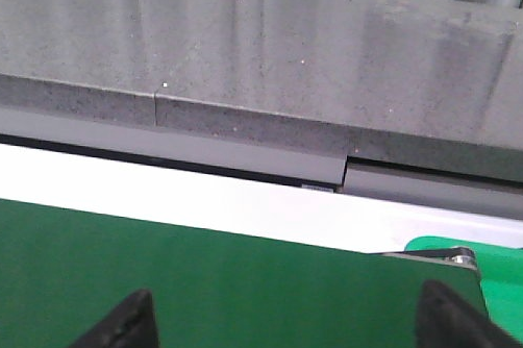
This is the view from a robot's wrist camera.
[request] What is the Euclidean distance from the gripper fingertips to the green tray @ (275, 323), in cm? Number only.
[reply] 24.6
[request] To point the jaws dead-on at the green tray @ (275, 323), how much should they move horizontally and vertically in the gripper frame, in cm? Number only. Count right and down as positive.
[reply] [-0.9, 14.3]
